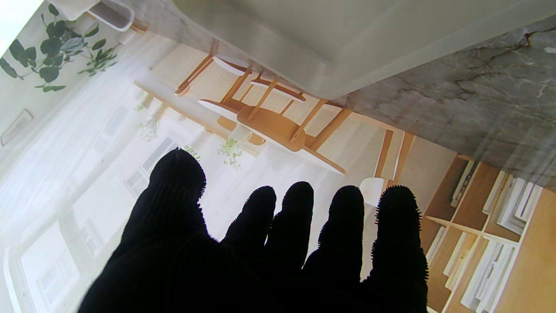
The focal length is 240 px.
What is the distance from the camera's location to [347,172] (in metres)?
0.41

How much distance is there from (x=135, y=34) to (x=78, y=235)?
677 millimetres

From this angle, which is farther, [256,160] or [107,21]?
[107,21]

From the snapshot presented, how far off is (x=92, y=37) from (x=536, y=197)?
48.19 inches

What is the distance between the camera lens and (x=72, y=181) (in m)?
0.64

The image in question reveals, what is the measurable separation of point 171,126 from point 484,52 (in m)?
0.60

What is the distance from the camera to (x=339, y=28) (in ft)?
0.76

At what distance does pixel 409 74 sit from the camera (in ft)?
0.80

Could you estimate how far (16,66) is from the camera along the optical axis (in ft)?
2.64

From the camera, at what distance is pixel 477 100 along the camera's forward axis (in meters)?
0.22

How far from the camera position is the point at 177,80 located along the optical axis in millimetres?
666

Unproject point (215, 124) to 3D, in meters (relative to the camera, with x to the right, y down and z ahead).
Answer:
(-0.130, -0.080, 0.550)

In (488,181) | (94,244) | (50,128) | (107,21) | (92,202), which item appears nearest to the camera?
(488,181)

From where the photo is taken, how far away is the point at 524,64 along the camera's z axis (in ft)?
0.51

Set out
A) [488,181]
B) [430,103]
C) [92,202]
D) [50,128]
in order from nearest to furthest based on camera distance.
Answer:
[430,103]
[488,181]
[92,202]
[50,128]

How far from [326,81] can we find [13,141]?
1044 mm

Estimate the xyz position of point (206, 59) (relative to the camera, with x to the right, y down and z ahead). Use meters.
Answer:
(-0.180, -0.277, 0.658)

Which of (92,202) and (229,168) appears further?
(92,202)

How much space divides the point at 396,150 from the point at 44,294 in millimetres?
777

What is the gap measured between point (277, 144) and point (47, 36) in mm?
952

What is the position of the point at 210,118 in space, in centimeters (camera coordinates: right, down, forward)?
(-14.6, -9.7, 56.7)

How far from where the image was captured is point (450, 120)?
0.946 ft

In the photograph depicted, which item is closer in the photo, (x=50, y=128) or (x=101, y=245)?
(x=101, y=245)
